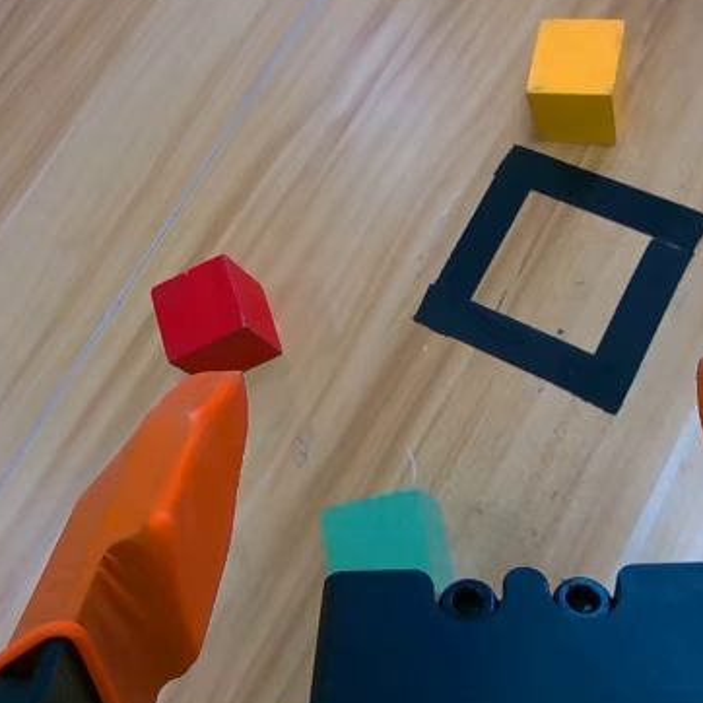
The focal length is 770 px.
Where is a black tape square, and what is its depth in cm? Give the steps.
Pixel: (515, 360)
Edge pixels: (467, 225), (661, 315)
Size in the image = √((661 - 467)² + (315 - 225)²) = 214 px
Physical size ≈ 10.0 cm
Depth = focal length · physical size / size in the image = 770 · 10.0 / 214 = 36.0 cm
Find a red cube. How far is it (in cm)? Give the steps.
Pixel: (216, 311)
Edge pixels: (162, 336), (267, 301)
Size in the image = √((267 - 162)² + (336 - 301)²) = 111 px
Physical size ≈ 5.2 cm
Depth = focal length · physical size / size in the image = 770 · 5.2 / 111 = 36.1 cm
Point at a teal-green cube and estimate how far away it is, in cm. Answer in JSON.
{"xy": [383, 535], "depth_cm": 29.0}
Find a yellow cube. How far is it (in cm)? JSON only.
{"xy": [577, 76], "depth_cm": 33.5}
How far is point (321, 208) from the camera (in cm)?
39.3
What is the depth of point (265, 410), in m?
0.36
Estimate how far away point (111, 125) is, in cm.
44.8
